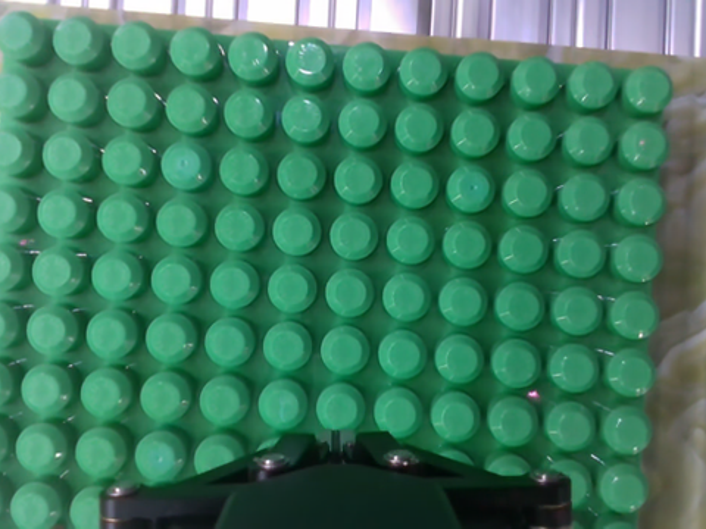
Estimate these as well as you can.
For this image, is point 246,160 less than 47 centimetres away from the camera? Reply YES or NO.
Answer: YES
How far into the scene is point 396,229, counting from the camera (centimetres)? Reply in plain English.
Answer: Point 396,229 lies at roughly 36.9 centimetres from the camera.
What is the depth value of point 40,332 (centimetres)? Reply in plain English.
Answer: Point 40,332 sits 35.9 centimetres from the camera.
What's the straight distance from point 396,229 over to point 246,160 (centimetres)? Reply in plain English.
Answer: The actual distance between point 396,229 and point 246,160 is close to 9.2 centimetres.
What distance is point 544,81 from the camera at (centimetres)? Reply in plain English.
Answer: The distance between the lens and point 544,81 is 37.4 centimetres.
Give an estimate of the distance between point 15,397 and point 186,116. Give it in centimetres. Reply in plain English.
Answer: As the crow flies, point 15,397 to point 186,116 is 18.1 centimetres.
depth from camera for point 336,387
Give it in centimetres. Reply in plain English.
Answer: Relative to the camera, point 336,387 sits at a depth of 36.6 centimetres.
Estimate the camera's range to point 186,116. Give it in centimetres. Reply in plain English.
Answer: In this image, the depth of point 186,116 is roughly 36.7 centimetres.
